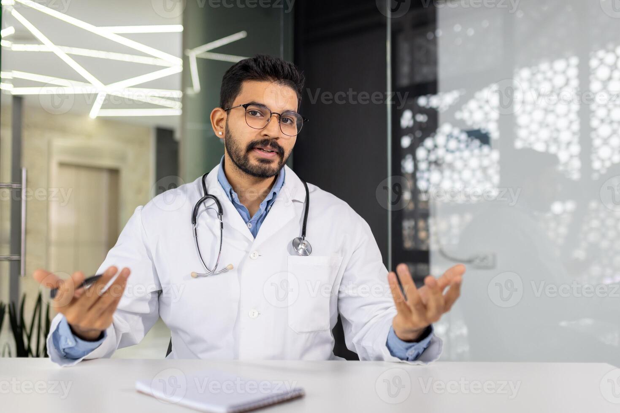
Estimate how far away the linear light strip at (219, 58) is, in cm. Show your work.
Edge pixels: (196, 55), (248, 57)
Physical span ~ 30.1 cm
Span in pixels = sqrt((248 - 196)**2 + (57 - 55)**2) = 52 px
Focal length ~ 490 px
Depth = focal length * physical span / span in pixels = 490 * 30.1 / 52 = 283.6 cm
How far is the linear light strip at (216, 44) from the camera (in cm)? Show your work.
Edge pixels: (185, 54), (246, 33)
Physical span ~ 37.7 cm
Span in pixels = sqrt((246 - 185)**2 + (54 - 33)**2) = 65 px
Depth = focal length * physical span / span in pixels = 490 * 37.7 / 65 = 284.2 cm
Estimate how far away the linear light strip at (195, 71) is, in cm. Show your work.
Edge pixels: (192, 54), (197, 93)
Physical span ~ 22.4 cm
Span in pixels = sqrt((197 - 192)**2 + (93 - 54)**2) = 39 px
Depth = focal length * physical span / span in pixels = 490 * 22.4 / 39 = 281.4 cm
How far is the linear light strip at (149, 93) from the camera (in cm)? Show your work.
Edge pixels: (123, 90), (181, 93)
Physical span ~ 32.6 cm
Span in pixels = sqrt((181 - 123)**2 + (93 - 90)**2) = 58 px
Depth = focal length * physical span / span in pixels = 490 * 32.6 / 58 = 275.4 cm
